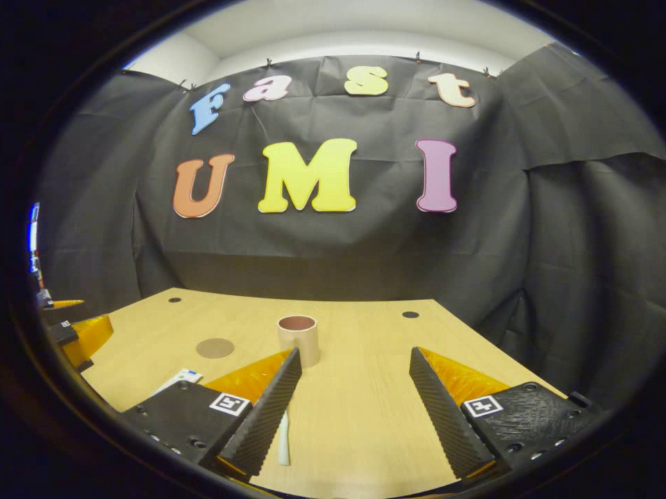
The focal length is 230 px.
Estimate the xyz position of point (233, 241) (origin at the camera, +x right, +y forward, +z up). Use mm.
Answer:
(-376, 783, 35)

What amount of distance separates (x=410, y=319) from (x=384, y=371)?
266mm

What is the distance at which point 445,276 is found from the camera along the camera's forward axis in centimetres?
73.7

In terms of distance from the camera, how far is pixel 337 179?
75.7cm

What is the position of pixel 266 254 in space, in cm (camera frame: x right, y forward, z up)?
(-23.9, 78.0, -1.7)

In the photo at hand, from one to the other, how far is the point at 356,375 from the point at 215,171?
93.4 centimetres

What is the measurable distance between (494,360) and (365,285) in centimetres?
52.0

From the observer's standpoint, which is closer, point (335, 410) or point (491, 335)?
point (335, 410)

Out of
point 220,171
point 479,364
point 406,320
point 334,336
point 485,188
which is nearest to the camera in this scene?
point 479,364

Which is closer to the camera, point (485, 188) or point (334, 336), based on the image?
point (334, 336)

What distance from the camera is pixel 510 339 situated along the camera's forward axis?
641 mm

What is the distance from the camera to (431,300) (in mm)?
746

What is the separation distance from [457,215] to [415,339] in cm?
50.9

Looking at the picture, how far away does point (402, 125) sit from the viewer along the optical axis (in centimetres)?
72.2

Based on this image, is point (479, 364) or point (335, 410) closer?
point (335, 410)

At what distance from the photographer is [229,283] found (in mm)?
795

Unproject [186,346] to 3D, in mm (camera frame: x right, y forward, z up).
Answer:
(-362, 399, -253)

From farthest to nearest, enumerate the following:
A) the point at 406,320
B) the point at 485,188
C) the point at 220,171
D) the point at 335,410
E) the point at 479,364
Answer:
the point at 220,171, the point at 485,188, the point at 406,320, the point at 479,364, the point at 335,410

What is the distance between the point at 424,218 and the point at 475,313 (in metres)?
0.47

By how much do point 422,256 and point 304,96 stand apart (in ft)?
2.98

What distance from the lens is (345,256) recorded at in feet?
2.52

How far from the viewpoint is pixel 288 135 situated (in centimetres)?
76.8

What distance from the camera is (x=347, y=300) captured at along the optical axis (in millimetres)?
797
